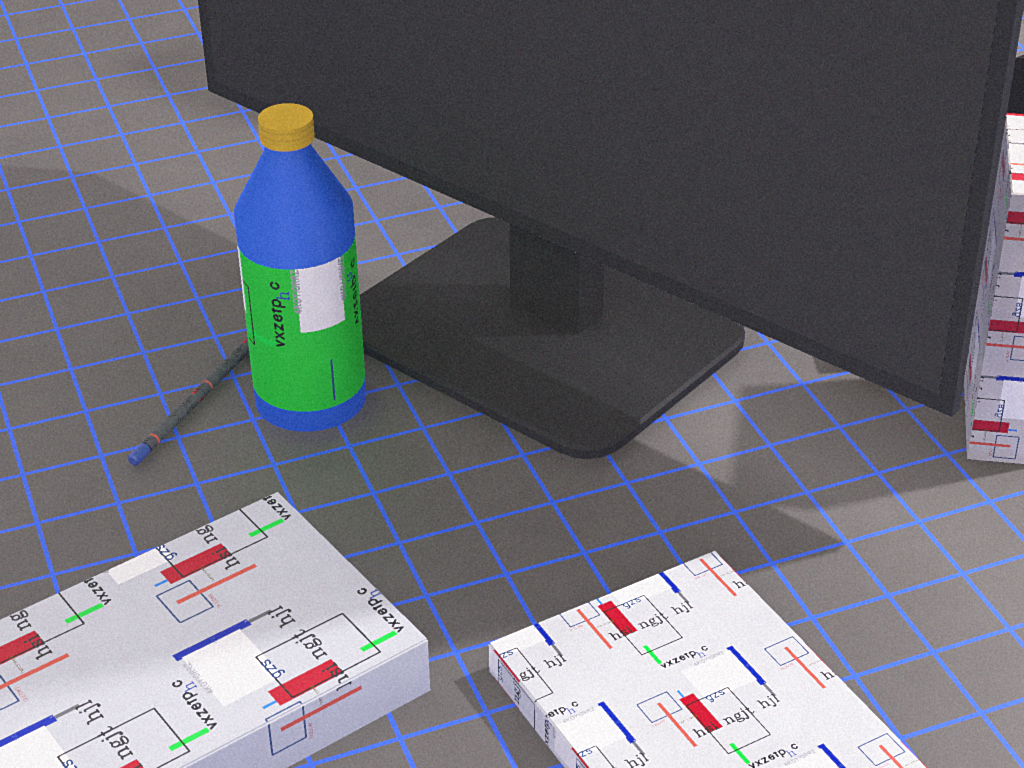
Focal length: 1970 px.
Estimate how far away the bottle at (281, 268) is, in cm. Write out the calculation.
Real size ~ 6.5 cm
Edges: (241, 273), (356, 261)
Size in pixels = sqrt((356 - 241)**2 + (273 - 261)**2) = 116 px
Depth = focal length * real size / size in pixels = 1970 * 6.5 / 116 = 110.4 cm
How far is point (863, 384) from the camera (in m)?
1.192
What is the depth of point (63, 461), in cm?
114.1
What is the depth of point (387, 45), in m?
1.191
